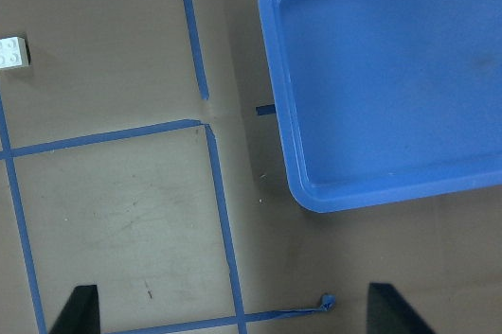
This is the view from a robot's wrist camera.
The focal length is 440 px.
Prompt: If one arm comes in from the left edge of the photo and another from the right, which arm is farther from the block @ (10, 54), right or left?
Response: Right

Prompt: If the camera pans steadily, which direction, right or left, keeps the block @ (10, 54) in view the longest?
Response: Left

Prompt: If I pad the canvas so the blue tray @ (383, 35) ends up centred, which side needs the extra padding, left or right?
Response: Right

